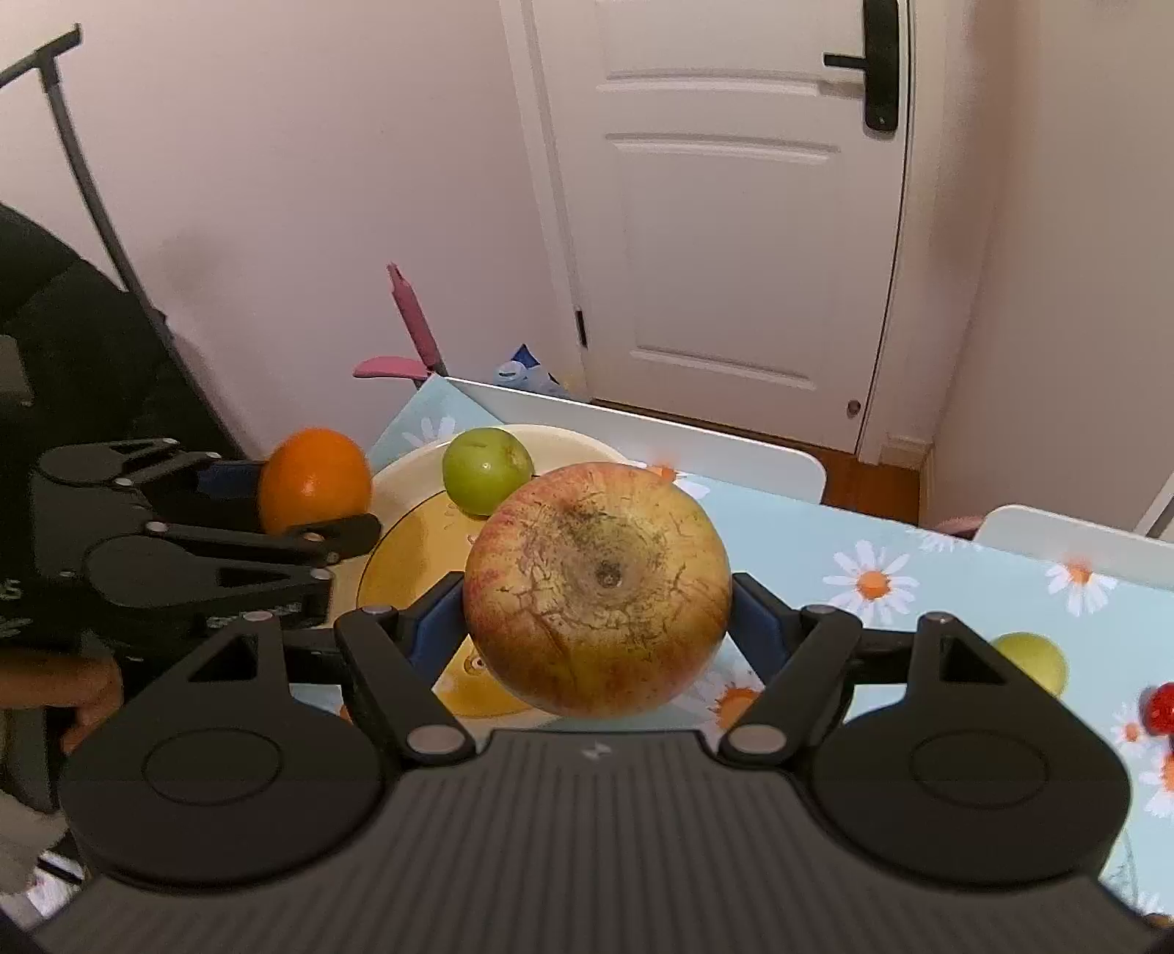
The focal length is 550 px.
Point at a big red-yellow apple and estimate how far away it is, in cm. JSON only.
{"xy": [597, 588], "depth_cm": 11.2}
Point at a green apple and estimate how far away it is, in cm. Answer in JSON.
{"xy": [486, 470], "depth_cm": 30.2}
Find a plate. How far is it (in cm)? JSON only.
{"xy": [412, 477], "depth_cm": 34.0}
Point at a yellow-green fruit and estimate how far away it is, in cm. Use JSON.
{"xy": [1034, 660], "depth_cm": 17.0}
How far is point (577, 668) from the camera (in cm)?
10.7
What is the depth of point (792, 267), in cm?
107.3
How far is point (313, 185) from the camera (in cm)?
68.5
